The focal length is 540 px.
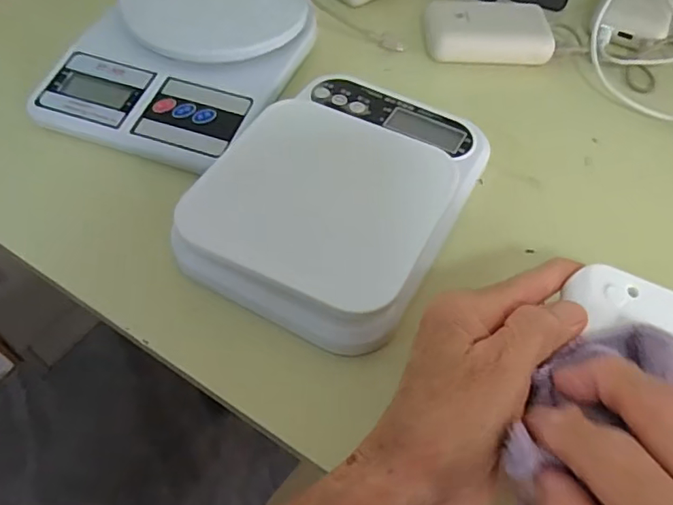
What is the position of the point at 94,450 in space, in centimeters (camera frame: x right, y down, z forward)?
(-43.0, 35.4, 97.8)

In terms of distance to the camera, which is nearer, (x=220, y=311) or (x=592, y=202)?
(x=220, y=311)

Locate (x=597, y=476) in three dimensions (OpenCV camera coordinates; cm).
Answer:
(8.2, 7.1, 16.6)

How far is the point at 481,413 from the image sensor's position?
20.1 centimetres

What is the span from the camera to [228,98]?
15.19 inches

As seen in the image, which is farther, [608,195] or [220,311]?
[608,195]

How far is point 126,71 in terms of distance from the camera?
1.298 ft

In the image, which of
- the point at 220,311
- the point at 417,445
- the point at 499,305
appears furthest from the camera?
the point at 220,311

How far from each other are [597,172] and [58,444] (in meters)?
1.00

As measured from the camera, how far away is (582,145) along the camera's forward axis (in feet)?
1.29

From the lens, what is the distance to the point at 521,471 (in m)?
0.19

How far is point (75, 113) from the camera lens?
0.38 m

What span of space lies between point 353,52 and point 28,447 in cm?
93.7

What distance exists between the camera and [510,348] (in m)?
0.21

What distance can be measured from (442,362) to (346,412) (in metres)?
0.08

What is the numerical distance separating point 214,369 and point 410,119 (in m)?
0.21

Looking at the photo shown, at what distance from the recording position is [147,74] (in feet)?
1.30

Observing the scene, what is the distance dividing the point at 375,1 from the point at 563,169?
0.834 ft

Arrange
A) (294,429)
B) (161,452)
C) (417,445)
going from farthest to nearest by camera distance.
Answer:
(161,452) → (294,429) → (417,445)

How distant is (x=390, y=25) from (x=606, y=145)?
8.52 inches

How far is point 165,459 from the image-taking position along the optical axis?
97.4cm

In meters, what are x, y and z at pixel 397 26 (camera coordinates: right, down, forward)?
(0.055, -0.202, 0.479)

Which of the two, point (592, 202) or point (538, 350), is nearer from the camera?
point (538, 350)
